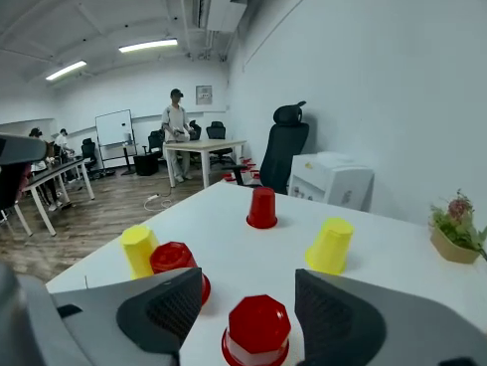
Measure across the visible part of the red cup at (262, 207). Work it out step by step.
Real size ≈ 5.4 cm
Opposite edges: (249, 207), (274, 207)
Size in pixels = 274 - 249 = 25 px
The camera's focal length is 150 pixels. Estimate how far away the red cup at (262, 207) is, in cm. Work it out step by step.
Distance = focal length · real size / size in pixels = 150 · 5.4 / 25 = 32.4 cm
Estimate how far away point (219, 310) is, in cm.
16.4
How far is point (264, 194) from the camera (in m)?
0.309
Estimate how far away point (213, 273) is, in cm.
22.0
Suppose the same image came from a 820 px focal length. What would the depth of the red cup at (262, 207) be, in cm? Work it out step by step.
Distance = focal length · real size / size in pixels = 820 · 5.4 / 25 = 177.1 cm
